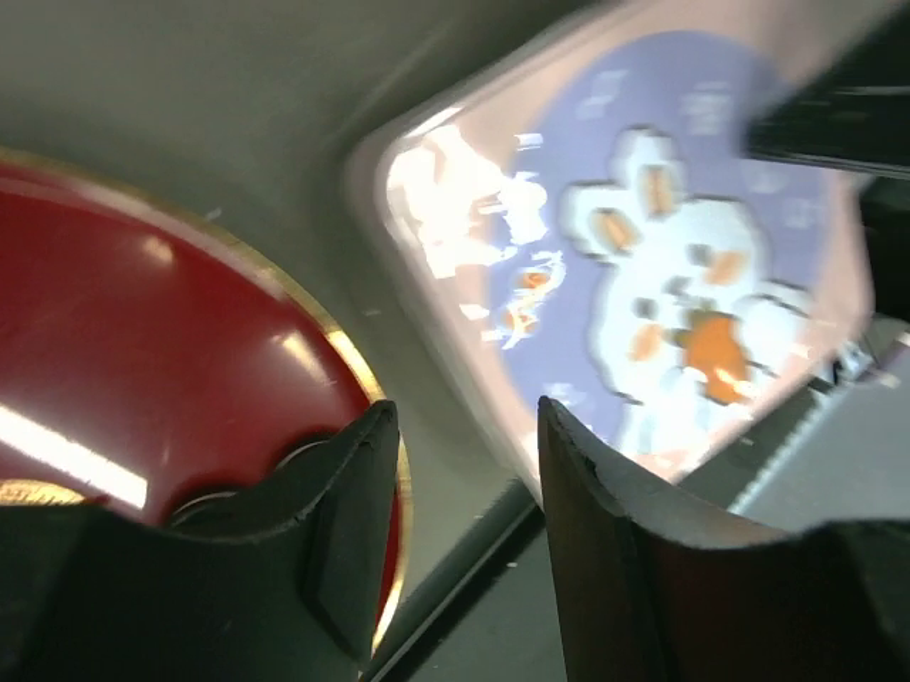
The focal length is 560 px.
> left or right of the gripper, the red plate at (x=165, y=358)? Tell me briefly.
The red plate at (x=165, y=358) is positioned to the gripper's left.
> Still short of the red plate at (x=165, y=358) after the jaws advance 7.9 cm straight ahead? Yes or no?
no
